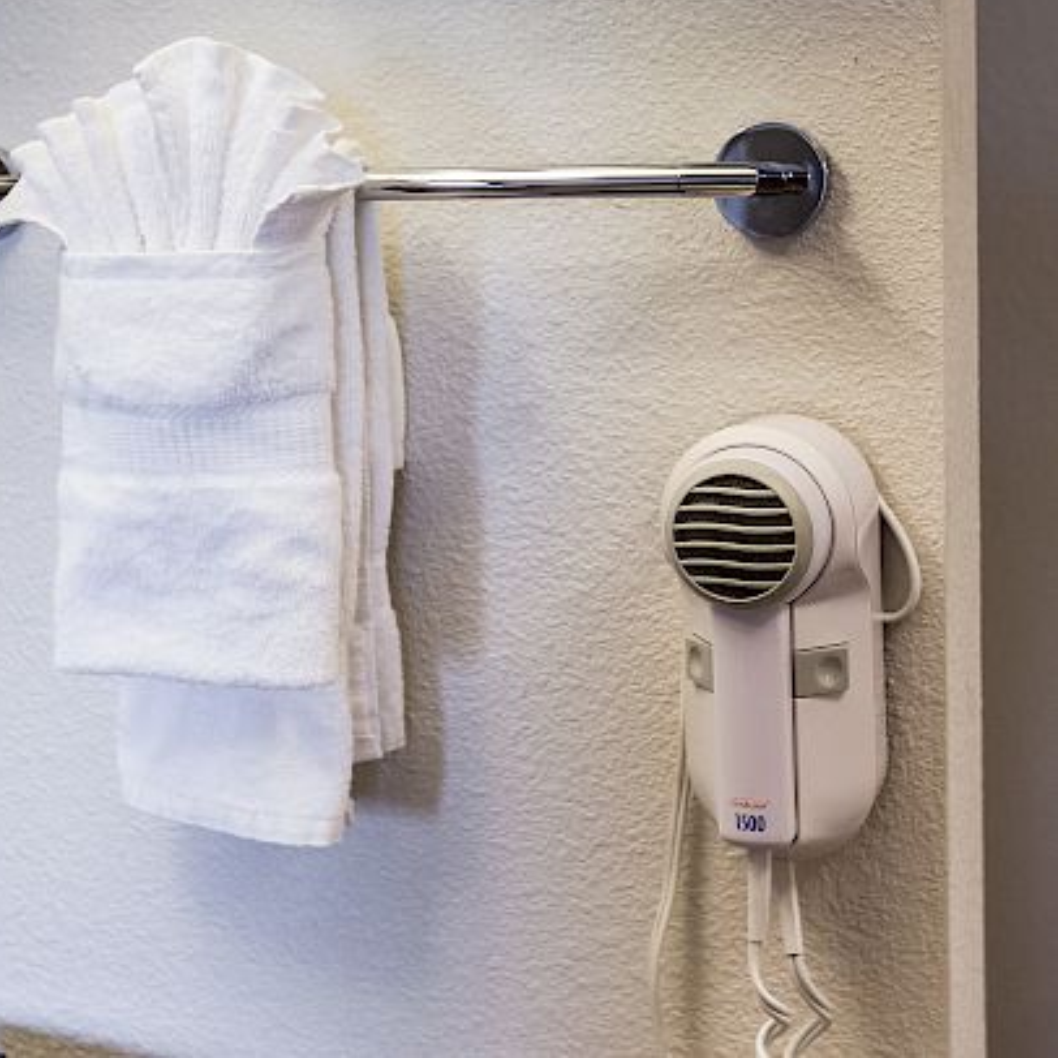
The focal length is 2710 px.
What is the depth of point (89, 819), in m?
1.73
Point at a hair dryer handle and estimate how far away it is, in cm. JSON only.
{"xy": [754, 725], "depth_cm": 146.5}
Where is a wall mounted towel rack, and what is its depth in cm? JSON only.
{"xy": [741, 186], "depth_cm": 148.5}
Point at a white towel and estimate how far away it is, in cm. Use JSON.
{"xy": [228, 439], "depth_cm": 152.8}
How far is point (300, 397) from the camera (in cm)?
151.4
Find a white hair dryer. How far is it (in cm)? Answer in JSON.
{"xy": [780, 631], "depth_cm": 146.1}
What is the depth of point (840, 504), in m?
1.45
